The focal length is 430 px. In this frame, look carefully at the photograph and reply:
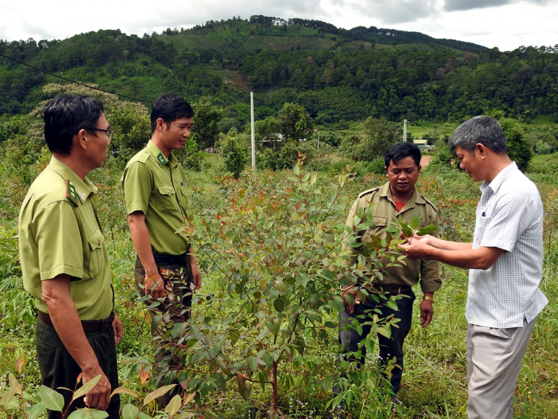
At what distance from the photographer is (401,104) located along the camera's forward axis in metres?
60.1

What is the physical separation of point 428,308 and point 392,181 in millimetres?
729

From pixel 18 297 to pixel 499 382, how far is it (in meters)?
3.32

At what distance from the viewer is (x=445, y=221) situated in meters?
4.78

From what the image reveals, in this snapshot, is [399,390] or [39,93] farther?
[39,93]

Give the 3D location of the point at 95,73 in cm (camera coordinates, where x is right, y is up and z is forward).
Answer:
(-2814, 2080, 6447)

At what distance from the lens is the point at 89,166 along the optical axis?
4.96 feet

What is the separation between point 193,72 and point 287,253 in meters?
69.3

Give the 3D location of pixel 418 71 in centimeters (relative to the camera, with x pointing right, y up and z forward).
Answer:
(2136, 2117, 6773)

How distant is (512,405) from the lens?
1.75m

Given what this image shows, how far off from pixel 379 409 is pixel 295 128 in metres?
30.0

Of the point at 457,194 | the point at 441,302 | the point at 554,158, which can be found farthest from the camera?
the point at 554,158

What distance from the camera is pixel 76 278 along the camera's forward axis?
4.47ft

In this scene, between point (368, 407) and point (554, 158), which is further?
point (554, 158)

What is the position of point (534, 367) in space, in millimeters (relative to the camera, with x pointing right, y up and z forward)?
(1746, -1082, 3057)

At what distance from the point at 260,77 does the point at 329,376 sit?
251 feet

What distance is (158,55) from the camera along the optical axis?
78192 mm

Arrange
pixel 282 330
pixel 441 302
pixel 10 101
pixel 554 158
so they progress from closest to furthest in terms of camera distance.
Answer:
pixel 282 330 < pixel 441 302 < pixel 554 158 < pixel 10 101

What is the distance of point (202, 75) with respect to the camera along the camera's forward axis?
6662 centimetres

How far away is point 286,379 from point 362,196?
1.09 meters

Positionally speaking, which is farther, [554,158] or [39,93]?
[39,93]

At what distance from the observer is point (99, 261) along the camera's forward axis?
1.48 m

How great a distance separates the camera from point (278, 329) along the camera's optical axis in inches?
62.3
